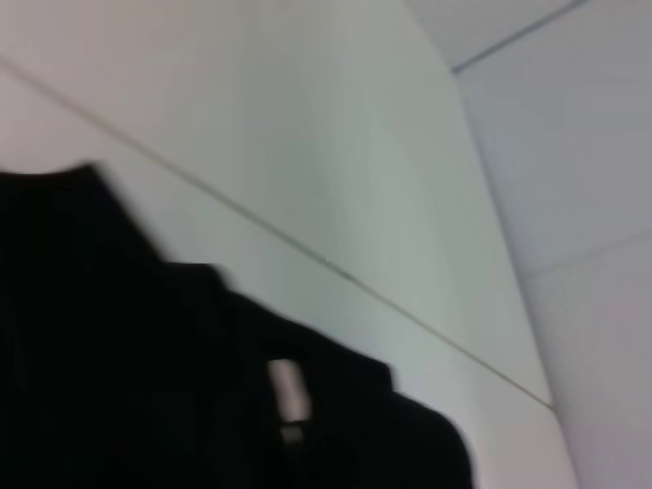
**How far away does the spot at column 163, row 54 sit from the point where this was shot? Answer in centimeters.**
34.7cm

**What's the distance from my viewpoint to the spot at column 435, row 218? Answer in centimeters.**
65.1cm

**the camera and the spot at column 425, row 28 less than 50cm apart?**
no

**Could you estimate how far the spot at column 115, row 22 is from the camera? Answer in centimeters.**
32.2cm

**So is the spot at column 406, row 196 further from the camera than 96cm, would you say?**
no

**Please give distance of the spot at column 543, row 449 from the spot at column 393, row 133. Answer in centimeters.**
37.0cm

